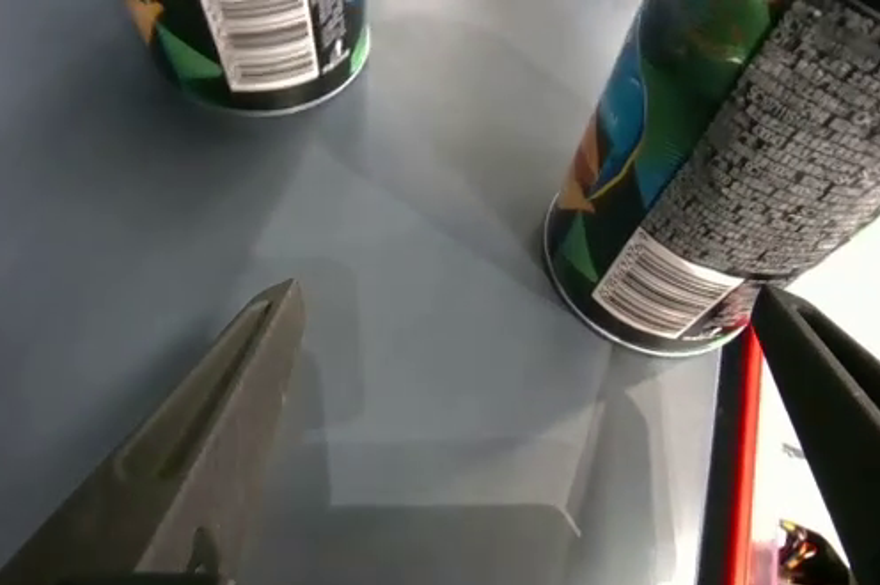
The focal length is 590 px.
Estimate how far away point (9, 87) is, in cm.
16.5
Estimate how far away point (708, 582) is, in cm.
14.1
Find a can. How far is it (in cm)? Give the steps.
Pixel: (259, 55)
Edges: (151, 57), (366, 57)
Size in pixels = 366 - 151 = 215 px
Actual size ~ 5.9 cm
Distance from the camera = focal length * actual size / size in pixels = 590 * 5.9 / 215 = 16.2 cm
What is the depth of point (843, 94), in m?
0.083
